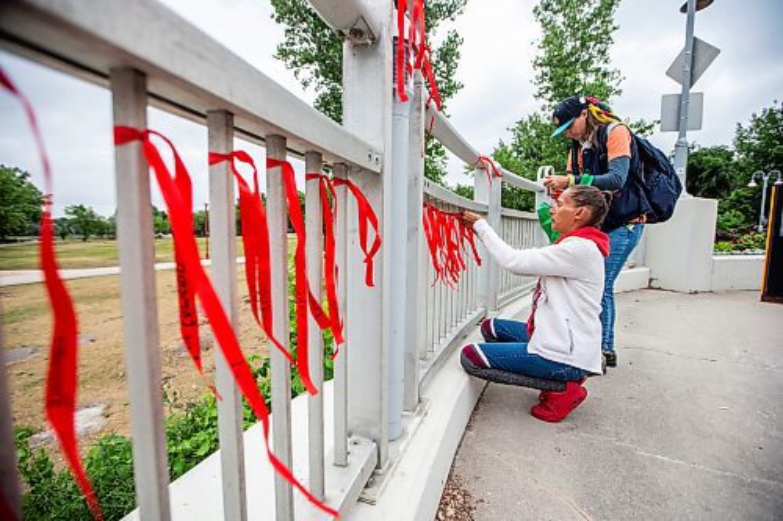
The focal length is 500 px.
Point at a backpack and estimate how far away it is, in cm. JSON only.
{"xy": [639, 183], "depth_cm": 247.3}
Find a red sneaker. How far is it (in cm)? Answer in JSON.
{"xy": [559, 402], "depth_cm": 209.6}
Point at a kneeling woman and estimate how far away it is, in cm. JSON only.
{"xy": [553, 302], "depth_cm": 203.6}
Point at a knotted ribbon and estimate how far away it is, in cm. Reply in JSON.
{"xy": [209, 290], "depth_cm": 77.2}
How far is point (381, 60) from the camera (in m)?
1.266
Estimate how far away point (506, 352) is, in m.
2.099
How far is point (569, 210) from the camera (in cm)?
210.9
